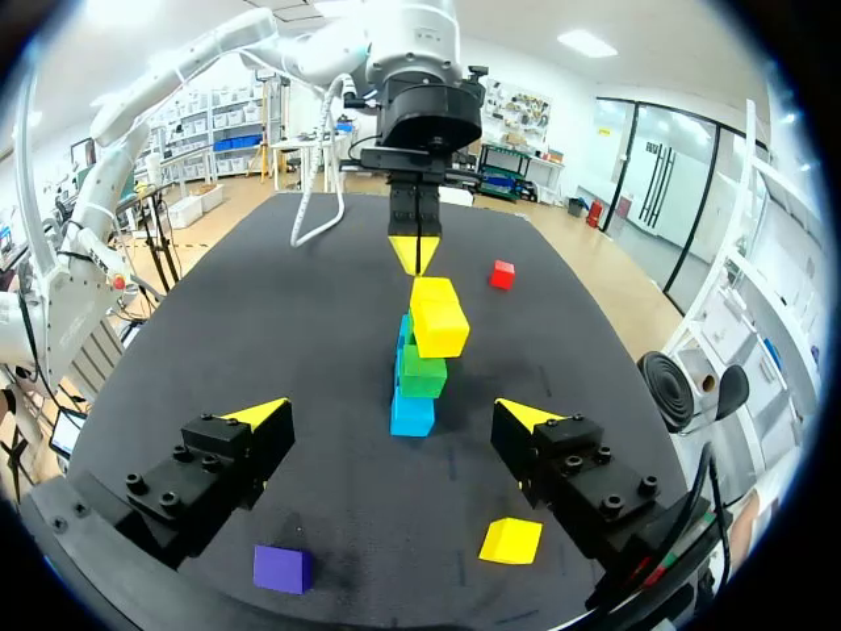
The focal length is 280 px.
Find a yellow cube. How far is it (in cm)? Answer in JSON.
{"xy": [442, 329], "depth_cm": 18.1}
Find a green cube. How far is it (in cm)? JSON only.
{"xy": [422, 375], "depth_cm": 18.6}
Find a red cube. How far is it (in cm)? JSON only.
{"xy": [503, 270], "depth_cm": 37.6}
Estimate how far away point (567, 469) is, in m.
0.053
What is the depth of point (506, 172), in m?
3.573
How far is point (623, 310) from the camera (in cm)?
178.7
